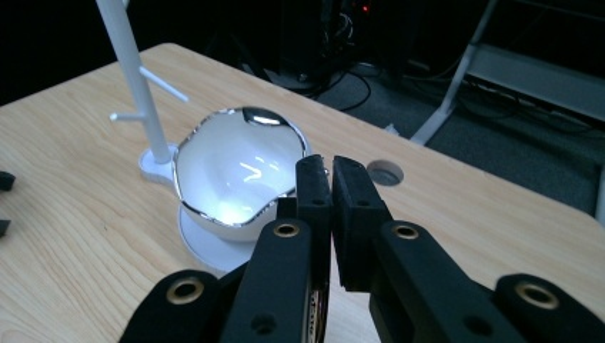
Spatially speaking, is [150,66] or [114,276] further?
[150,66]

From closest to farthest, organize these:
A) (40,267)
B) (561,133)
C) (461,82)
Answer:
(40,267)
(461,82)
(561,133)

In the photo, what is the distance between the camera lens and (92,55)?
1045mm

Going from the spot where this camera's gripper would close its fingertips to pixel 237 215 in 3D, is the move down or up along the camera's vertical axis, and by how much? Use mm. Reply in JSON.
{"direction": "down", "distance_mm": 38}

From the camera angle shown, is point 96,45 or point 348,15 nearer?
point 96,45

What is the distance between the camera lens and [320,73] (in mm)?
1765

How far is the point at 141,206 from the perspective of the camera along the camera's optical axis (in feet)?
1.179

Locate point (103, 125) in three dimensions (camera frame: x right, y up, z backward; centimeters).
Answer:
(-29.7, 6.9, -46.1)

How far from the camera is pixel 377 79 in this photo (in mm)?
1906

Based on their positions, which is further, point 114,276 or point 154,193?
point 154,193

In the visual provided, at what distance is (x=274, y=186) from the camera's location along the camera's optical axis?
0.346 metres

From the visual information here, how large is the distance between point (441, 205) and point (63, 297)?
408 millimetres

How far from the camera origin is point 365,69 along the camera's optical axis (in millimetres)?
1983

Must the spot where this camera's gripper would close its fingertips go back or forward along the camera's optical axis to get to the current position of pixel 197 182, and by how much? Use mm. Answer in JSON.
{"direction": "forward", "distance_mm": 207}

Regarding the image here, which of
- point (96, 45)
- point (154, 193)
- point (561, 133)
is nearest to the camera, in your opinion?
point (154, 193)

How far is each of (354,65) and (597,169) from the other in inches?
53.71

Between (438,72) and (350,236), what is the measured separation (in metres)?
2.108

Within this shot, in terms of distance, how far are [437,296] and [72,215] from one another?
0.411 metres

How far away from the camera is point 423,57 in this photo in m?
2.029

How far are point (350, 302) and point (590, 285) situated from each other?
0.808 ft

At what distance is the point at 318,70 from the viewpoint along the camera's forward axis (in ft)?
5.772

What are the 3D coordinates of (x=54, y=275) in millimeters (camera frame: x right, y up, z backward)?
(-240, -101, -299)

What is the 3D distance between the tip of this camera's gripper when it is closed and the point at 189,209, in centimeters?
19.4

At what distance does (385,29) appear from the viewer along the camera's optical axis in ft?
5.632

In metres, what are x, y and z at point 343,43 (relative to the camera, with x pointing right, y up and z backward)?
(0.253, 0.782, -1.898)

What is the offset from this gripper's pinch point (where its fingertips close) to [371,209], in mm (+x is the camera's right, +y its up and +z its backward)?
(9, -3, 35)

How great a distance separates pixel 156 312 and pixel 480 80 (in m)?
2.191
